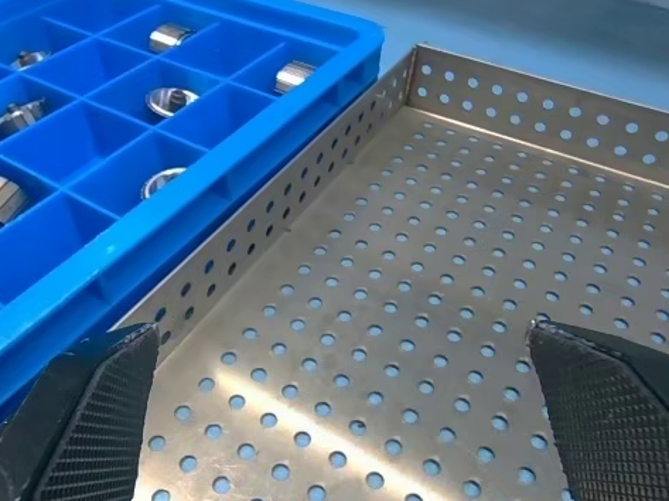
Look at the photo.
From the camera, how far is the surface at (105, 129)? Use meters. around 0.306m
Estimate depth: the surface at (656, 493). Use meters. around 0.071m
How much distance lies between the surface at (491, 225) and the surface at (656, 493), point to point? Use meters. around 0.257m
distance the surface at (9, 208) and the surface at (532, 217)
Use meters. around 0.275m
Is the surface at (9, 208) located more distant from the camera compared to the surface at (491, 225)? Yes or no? no
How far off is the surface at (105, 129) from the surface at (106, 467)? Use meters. around 0.272m
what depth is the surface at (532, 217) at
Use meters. around 0.326m
